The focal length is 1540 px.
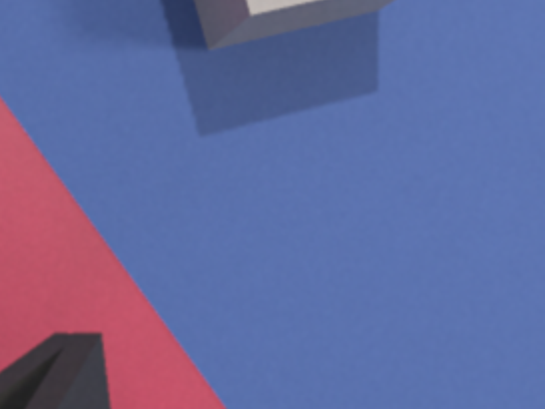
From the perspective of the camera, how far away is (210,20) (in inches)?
11.81

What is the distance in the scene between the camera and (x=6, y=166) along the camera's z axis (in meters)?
0.297

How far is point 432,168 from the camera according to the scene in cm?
31.7

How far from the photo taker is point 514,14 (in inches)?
12.76

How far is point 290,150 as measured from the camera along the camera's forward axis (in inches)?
12.21
